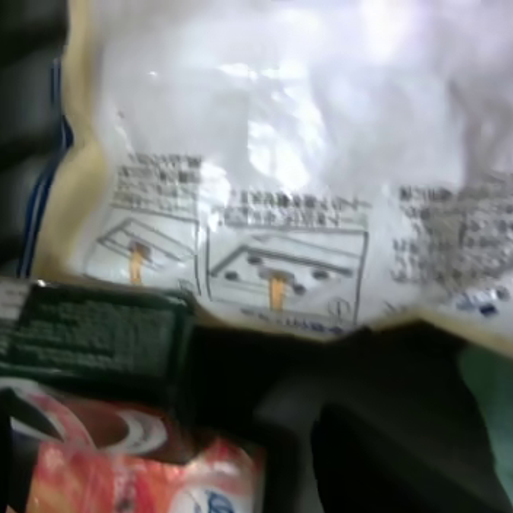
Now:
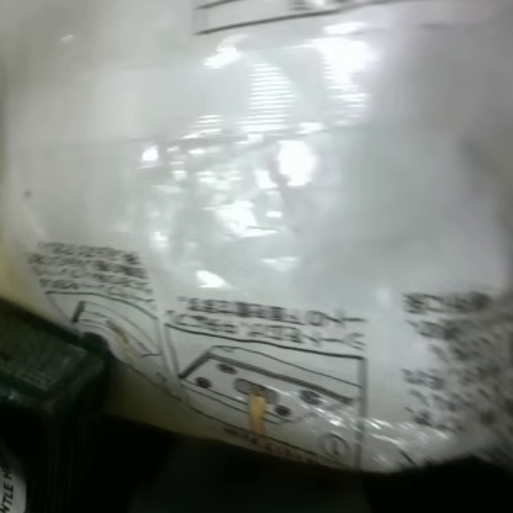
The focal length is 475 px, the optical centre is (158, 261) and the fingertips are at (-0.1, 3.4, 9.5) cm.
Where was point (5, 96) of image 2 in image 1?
[106, 39]
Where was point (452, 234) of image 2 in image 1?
[433, 146]
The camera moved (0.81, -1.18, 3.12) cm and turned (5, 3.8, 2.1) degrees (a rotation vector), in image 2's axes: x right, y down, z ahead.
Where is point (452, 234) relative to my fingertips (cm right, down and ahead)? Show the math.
In image 1: (433, 146)
Lens distortion: small
Corrected for the turn = (433, 146) rotated by (-5, -3.8, -2.1) degrees = (385, 183)
Parallax in x = 385 - 452 = -67 px
Pixels from centre = 385 - 158 = 227 px
Depth = (focal length · move right - pixels from centre · move ahead) / parallax = (475 · 0.81 - 227 · 3.12) / (-67) = (384.75 - 708.24) / (-67) = -323.49 / (-67) = 4.8 cm
Right of the camera = (x - centre x) · depth / focal length = (452 - 158) · 4.8 / 475 = 3.0 cm
Down from the camera = (y - centre y) · depth / focal length = (234 - 261) · 4.8 / 475 = -0.3 cm
From the fingertips = (right, down, depth) - fingertips = (3.0, -0.3, 4.8) - (-0.1, 3.4, 9.5) = (3.1, -3.7, -4.7) cm
Would closing now pinch that exact spot? no
